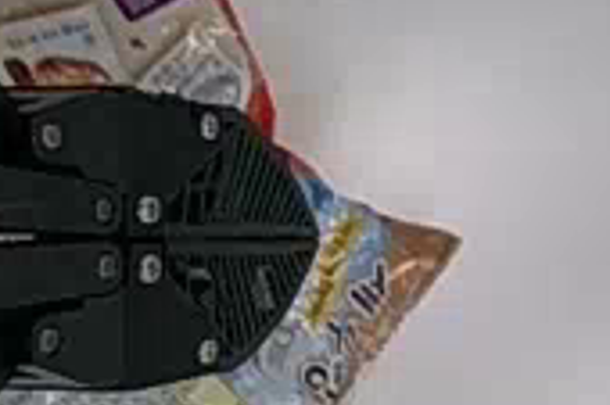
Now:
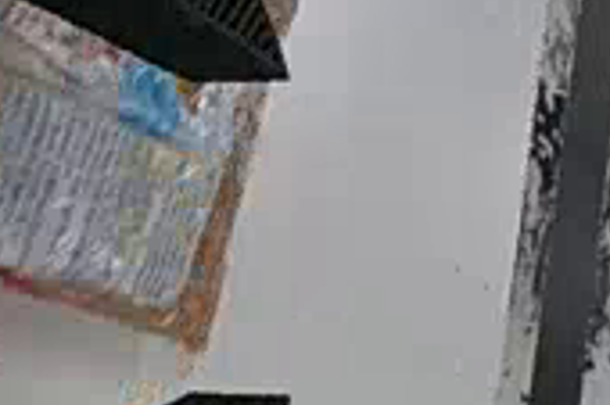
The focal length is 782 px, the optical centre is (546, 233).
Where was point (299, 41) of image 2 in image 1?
[374, 374]
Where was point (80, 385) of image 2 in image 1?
out of view
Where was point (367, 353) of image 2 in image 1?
out of view
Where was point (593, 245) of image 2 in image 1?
out of view
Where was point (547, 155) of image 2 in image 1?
out of view
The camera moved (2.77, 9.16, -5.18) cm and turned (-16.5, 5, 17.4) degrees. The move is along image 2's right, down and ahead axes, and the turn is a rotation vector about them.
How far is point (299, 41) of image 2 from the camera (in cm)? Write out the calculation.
Match in image 1: (374, 374)
Lens distortion: small
Corrected for the turn = (374, 374) rotated by (16.5, -5, -17.4) degrees = (322, 206)
Shift in y = 206 - 41 = 165 px
Pixels from centre = 206 - 233 = -27 px
Depth = (focal length * move down - pixels from centre * move ahead) / shift = (782 * 9.16 - (-27) * (-5.18)) / 165 = (7163.12 - 139.86) / 165 = 7023.26 / 165 = 42.6 cm
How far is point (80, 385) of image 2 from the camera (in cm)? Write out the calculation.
Match in image 1: out of view, so can't triangulate
Depth by eye ≈ 31.5 cm
